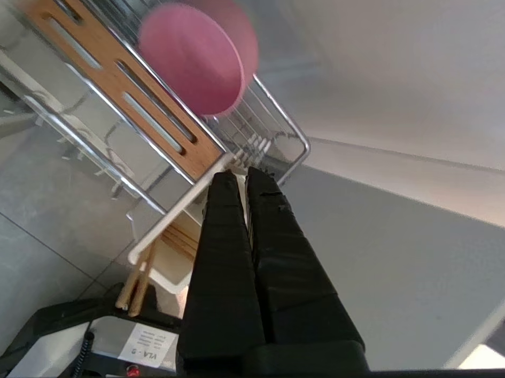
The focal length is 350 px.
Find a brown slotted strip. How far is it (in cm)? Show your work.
Location: (90, 32)
Edge pixels: (109, 97), (140, 65)
Span in pixels = √((140 - 109)² + (97 - 65)²) = 45 px
True span ≈ 4.4 cm
Distance from the camera = focal length · true span / span in pixels = 350 · 4.4 / 45 = 34.2 cm
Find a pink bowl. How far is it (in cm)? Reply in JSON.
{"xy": [187, 48], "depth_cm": 36.6}
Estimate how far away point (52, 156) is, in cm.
83.7
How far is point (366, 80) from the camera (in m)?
0.397
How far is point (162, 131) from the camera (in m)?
0.363
